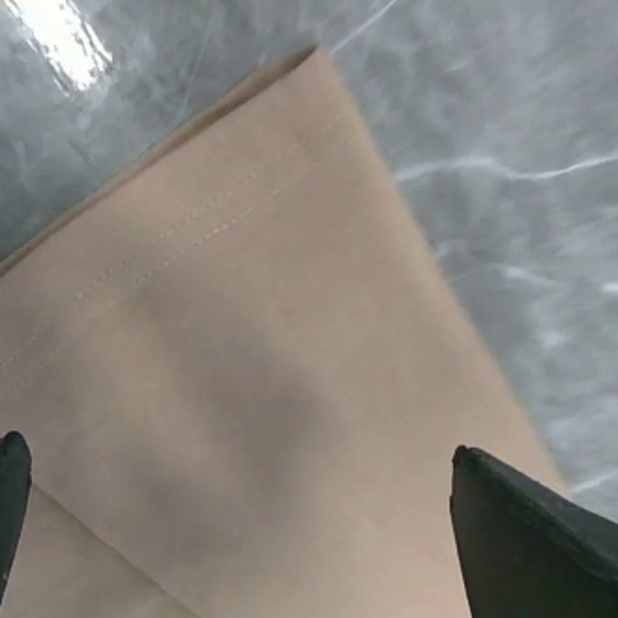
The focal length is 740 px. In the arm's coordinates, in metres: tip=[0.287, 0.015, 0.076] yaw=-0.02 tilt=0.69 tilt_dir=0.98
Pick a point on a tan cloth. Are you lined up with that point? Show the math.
Tan cloth: pixel (238, 366)
Where the gripper would land if it went straight down: (158, 372)
Gap right in the image ≈ 0.023 m
Gap up in the image ≈ -0.001 m
Image right, in the arm's axes = (cos(yaw), sin(yaw)) = (cos(-0.02), sin(-0.02)) = (1.000, -0.020)
Image up, in the arm's axes = (-sin(yaw), cos(yaw)) = (0.020, 1.000)
Move = gap right · image right + gap up · image up = 0.023 · (1.000, -0.020) + (-0.001) · (0.020, 1.000) = (0.023, -0.001) m
Target = tip + move = (0.287, 0.015) + (0.023, -0.001) = (0.310, 0.014) m
Length of the move = √(0.023² + (-0.001)²) = 0.023 m
Lined up (within 0.02 m)? 0.023 ≥ 0.02, so no
